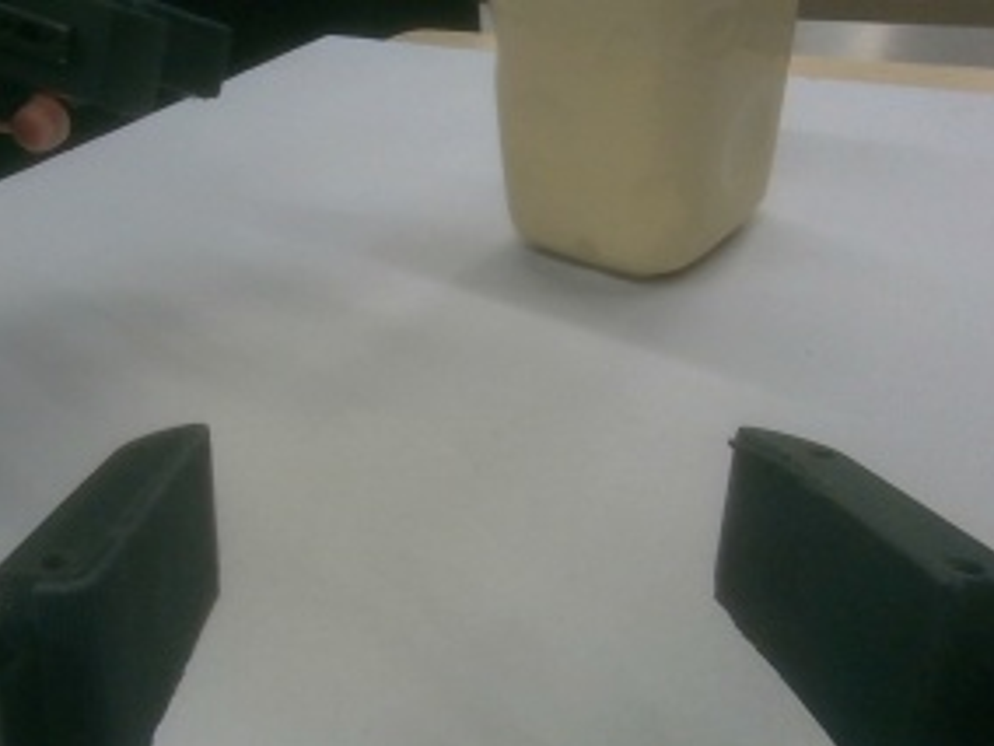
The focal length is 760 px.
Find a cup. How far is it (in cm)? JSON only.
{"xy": [638, 78], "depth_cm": 23.3}
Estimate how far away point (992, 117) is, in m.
0.341
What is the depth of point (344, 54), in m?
0.580
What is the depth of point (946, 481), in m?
0.193
